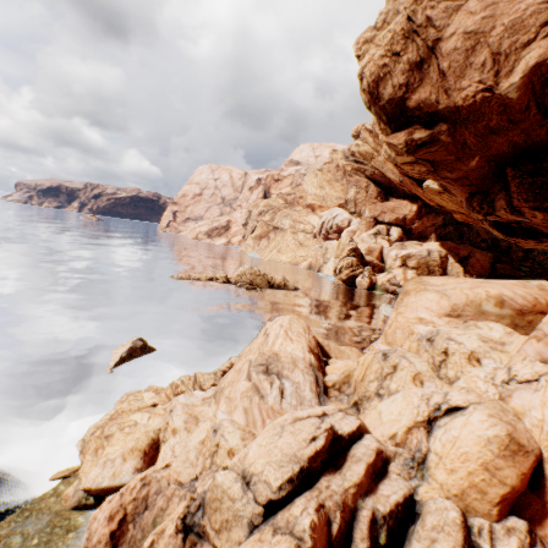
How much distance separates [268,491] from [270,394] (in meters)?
3.26

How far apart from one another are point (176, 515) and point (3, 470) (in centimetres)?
783

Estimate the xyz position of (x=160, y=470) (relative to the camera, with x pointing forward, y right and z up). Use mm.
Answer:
(9353, -2709, -4612)

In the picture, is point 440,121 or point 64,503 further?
point 440,121

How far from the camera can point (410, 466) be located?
26.5 feet

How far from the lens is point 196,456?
9.59 meters

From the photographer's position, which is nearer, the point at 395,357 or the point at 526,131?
the point at 395,357

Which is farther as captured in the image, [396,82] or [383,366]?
[396,82]

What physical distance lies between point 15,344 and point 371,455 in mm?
21556

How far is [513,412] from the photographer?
8.16 metres

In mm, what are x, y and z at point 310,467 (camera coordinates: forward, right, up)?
(7138, 591, -3362)

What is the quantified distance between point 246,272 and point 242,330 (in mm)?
21106

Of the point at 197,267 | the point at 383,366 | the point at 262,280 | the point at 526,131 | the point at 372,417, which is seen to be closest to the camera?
the point at 372,417

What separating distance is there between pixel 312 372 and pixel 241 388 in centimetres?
194

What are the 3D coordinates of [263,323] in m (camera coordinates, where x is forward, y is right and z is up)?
(34.63, -1.05, -4.26)

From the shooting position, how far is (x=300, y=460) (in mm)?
7119

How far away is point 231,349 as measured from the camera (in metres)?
26.7

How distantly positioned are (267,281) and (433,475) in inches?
1763

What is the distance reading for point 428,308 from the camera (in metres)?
11.6

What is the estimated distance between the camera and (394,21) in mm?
38701

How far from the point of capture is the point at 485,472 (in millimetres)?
7305

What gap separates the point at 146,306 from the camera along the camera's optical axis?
34.0 metres

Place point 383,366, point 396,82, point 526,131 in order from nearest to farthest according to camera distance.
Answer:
point 383,366, point 526,131, point 396,82
